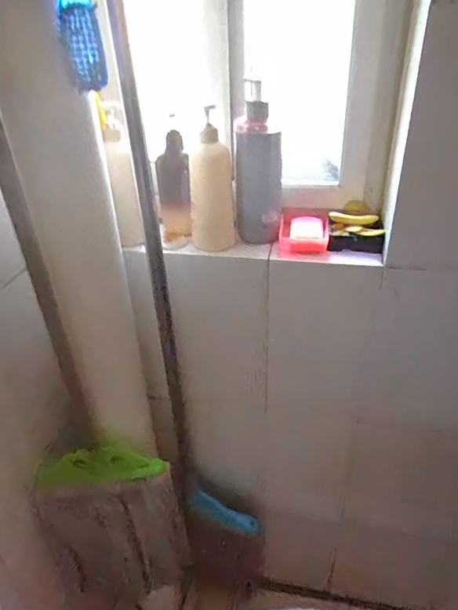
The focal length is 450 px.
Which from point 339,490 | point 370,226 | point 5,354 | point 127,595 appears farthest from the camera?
point 127,595

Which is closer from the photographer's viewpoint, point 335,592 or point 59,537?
point 59,537

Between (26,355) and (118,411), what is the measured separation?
0.581 ft

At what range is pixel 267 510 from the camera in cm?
102.2

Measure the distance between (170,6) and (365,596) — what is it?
127.3 centimetres

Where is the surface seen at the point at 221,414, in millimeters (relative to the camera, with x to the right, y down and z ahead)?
(-14, 211, 876)

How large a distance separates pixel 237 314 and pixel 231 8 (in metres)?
0.459

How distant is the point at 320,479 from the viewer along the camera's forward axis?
0.937 meters

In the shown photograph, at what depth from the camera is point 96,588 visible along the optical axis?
102.6cm

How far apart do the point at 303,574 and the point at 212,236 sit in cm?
88.1

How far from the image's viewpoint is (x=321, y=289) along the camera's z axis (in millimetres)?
718

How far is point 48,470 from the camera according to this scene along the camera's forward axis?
709 millimetres

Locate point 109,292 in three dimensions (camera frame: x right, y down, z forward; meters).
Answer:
(-0.176, -0.018, 0.665)

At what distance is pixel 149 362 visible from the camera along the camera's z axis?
2.567 ft

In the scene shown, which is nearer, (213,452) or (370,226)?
(370,226)

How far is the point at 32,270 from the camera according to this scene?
55.9 cm

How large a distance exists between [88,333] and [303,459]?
19.97 inches

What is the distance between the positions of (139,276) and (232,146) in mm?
247

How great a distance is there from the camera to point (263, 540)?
1.074 metres

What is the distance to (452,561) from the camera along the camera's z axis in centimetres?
96.4

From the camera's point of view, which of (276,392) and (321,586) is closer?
(276,392)

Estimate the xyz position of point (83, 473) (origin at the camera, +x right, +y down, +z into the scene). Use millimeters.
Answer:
(-234, 271, 729)

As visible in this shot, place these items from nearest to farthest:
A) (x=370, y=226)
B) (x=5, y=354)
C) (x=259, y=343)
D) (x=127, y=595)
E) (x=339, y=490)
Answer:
1. (x=5, y=354)
2. (x=370, y=226)
3. (x=259, y=343)
4. (x=339, y=490)
5. (x=127, y=595)
